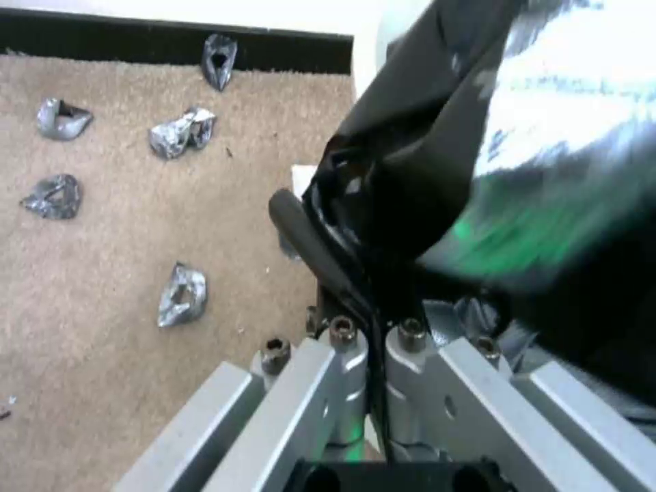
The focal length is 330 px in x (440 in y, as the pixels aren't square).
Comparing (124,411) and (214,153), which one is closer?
(124,411)

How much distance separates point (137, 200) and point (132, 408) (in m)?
0.20

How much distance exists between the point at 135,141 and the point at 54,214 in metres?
0.12

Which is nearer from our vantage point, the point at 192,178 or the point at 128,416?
the point at 128,416

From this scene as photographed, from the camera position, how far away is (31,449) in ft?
1.03

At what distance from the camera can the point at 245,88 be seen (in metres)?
0.54

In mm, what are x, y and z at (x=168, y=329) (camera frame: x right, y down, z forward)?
(-179, 66, 372)

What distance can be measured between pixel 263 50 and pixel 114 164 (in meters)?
0.26

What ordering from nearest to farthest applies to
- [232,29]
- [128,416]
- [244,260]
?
1. [128,416]
2. [244,260]
3. [232,29]

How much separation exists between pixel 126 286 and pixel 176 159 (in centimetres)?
14.9

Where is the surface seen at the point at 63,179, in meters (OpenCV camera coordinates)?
(-0.335, -0.067, 0.418)

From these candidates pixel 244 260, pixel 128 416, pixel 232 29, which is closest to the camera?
pixel 128 416

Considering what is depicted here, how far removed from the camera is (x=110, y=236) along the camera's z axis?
0.40 m

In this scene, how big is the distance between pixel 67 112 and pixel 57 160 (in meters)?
0.06

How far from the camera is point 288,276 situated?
1.374 feet

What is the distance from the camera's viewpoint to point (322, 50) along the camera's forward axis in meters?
0.55

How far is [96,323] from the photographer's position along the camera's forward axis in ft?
1.19

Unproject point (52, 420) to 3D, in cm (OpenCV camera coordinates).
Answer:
(-27.1, 12.6, 32.5)

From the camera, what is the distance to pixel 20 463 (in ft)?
1.01

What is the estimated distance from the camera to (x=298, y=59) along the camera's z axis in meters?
0.56

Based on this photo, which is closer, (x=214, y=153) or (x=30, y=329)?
(x=30, y=329)

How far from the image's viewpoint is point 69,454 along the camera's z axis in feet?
1.04

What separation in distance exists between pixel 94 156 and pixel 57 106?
0.08m
